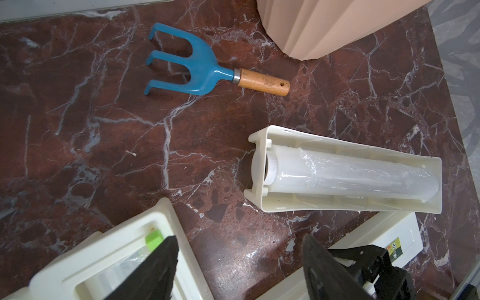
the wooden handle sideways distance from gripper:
right: 20 mm
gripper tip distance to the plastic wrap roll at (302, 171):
132 mm
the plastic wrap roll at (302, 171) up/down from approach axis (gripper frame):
down: 25 mm
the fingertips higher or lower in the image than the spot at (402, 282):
higher
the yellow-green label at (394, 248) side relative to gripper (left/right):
right
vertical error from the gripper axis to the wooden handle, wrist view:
up: 62 mm
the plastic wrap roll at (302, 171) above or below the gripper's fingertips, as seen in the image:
above
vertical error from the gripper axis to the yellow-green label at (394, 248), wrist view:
down: 181 mm
